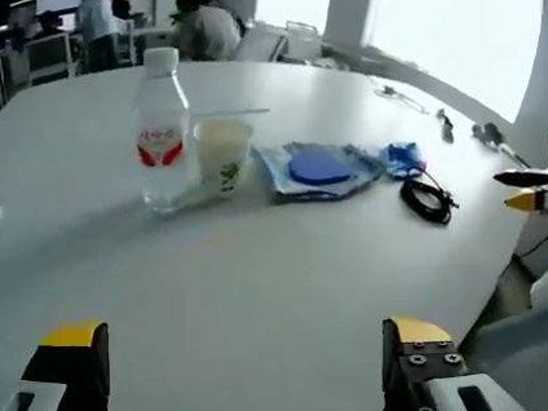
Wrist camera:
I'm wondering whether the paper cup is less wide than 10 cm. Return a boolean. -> True
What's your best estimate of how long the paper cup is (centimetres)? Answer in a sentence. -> The real-world length of the paper cup comes to approximately 9.4 cm.
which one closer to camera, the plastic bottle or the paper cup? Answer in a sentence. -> Between the paper cup and the plastic bottle, the nearer to the camera turns out to be the plastic bottle.
